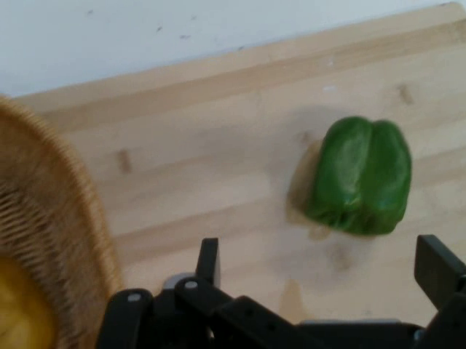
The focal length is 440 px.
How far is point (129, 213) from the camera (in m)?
0.351
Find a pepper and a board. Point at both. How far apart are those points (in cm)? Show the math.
Pepper: pixel (360, 177), depth ≈ 29.8 cm
Board: pixel (203, 166), depth ≈ 36.5 cm
Offset in the image plane ≈ 11.1 cm
Depth offset = 36.5 - 29.8 = 6.7 cm
Straight-line distance = √(offset in the image plane² + depth offset²) = √(11.1² + 6.7²) = 13.0 cm
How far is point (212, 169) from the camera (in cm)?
36.5
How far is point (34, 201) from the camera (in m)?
0.338
